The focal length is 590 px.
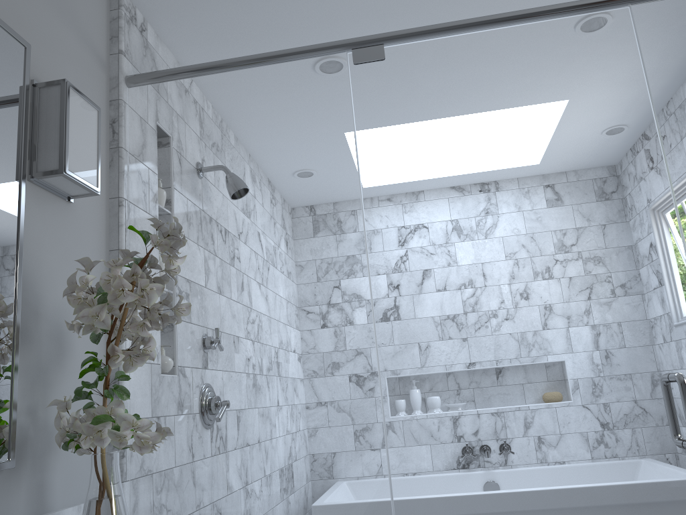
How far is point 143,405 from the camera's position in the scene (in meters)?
4.43

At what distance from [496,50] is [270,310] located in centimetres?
339

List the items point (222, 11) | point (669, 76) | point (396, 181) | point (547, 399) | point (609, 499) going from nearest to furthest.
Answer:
point (222, 11) → point (609, 499) → point (547, 399) → point (669, 76) → point (396, 181)

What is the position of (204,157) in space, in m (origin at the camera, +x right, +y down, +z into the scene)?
(-1.41, -1.01, 6.06)

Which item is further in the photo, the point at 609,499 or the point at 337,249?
the point at 337,249

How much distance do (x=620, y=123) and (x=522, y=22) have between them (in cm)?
491

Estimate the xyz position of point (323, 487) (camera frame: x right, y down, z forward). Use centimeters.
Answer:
(-18, 212, 546)

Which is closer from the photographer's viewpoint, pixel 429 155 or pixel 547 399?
pixel 547 399

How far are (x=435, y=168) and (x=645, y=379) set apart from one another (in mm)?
3023

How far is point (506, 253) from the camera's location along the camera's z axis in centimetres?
621

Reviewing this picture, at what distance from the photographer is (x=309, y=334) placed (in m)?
6.30

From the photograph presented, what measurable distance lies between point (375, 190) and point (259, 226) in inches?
57.0

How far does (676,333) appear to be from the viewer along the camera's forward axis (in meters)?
5.17

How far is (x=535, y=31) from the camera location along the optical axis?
226 inches

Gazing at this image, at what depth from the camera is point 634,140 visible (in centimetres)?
619

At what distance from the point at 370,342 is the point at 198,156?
2564 mm

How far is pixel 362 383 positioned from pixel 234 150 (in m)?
2.82

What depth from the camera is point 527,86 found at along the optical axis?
19.4ft

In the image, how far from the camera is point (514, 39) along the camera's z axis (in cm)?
579

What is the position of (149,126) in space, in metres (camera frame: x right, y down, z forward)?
(-1.90, -1.29, 5.83)

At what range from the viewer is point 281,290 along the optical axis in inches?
246

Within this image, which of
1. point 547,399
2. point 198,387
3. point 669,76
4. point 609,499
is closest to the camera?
point 609,499

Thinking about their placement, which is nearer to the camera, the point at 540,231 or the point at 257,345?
the point at 257,345
